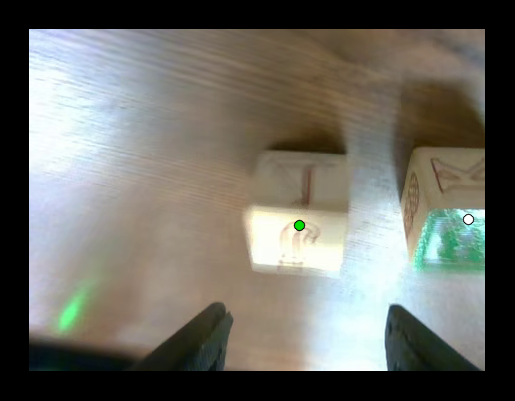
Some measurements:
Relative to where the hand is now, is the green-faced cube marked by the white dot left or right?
right
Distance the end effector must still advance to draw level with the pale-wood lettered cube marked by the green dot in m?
0.011
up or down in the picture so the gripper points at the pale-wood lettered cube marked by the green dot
up
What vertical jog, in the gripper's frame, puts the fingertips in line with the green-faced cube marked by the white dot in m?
up: 0.032
